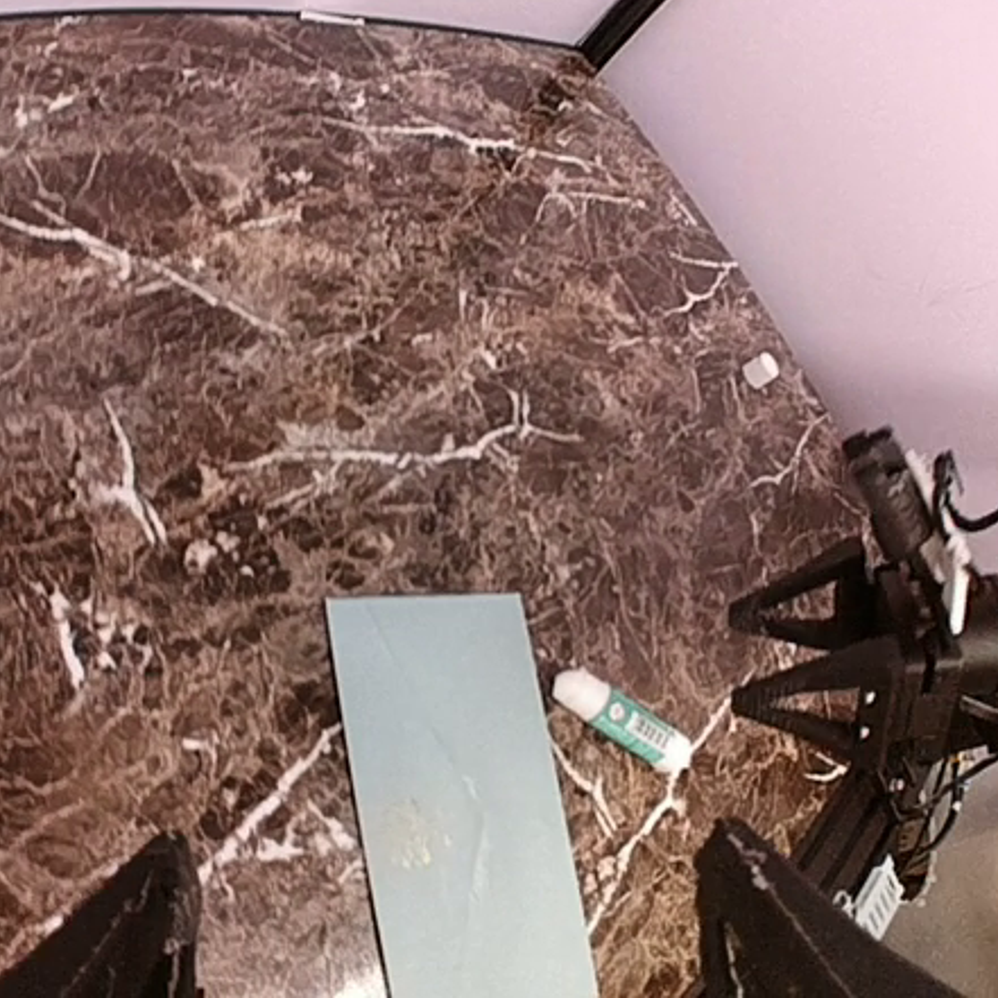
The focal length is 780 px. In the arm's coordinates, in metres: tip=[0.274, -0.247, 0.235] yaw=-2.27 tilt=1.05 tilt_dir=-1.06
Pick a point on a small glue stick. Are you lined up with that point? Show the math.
Small glue stick: at (591, 698)
Going straight down, the gripper lands at: (149, 854)
Offset right in the image ≈ 0.207 m
Offset up in the image ≈ 0.084 m
Image right, in the arm's axes = (cos(yaw), sin(yaw)) = (cos(-2.27), sin(-2.27)) = (-0.644, -0.765)
Image up, in the arm's axes = (-sin(yaw), cos(yaw)) = (0.765, -0.644)
Move = offset right · image right + offset up · image up = 0.207 · (-0.644, -0.765) + 0.084 · (0.765, -0.644) = (-0.069, -0.212) m
Goal = tip + move = (0.274, -0.247) + (-0.069, -0.212) = (0.205, -0.459) m
Distance to move = √((-0.069)² + (-0.212)²) = 0.223 m
Lined up (within 0.02 m)? 0.223 ≥ 0.02, so no
